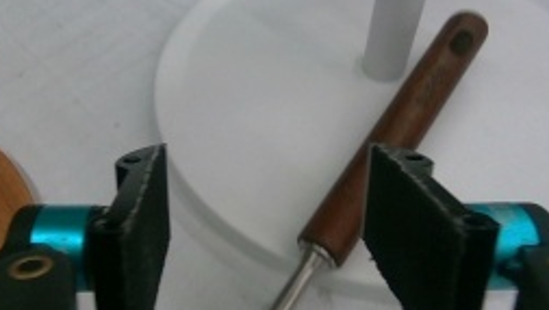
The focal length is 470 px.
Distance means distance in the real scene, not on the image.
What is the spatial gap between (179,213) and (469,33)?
13.5 centimetres

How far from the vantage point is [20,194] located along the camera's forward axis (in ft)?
0.596

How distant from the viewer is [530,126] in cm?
19.7

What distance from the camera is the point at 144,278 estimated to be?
0.076m

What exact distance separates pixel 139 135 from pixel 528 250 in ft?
0.559

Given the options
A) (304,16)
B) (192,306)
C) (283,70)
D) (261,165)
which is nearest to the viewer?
(192,306)

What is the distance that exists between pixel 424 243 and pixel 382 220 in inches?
0.64

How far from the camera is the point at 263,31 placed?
0.236 metres

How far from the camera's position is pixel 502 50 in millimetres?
225

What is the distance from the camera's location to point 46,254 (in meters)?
0.066

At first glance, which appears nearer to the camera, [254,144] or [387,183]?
[387,183]

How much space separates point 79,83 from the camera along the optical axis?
0.230 meters

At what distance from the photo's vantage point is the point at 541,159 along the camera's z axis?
0.188m

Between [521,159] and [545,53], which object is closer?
[521,159]

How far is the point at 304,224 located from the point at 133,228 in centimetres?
10.7

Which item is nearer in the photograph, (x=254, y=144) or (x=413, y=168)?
(x=413, y=168)

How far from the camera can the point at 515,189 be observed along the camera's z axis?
18.0 cm

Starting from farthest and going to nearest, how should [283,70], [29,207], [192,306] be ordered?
[283,70]
[192,306]
[29,207]

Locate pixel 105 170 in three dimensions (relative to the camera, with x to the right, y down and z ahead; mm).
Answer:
(-74, 7, 199)

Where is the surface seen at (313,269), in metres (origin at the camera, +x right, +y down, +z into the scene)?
(0.012, 0.037, 0.151)

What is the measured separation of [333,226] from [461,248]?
3.18 inches

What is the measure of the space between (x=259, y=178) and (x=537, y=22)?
0.515 ft

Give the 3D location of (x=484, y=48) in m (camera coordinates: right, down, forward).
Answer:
(0.094, -0.048, 0.226)
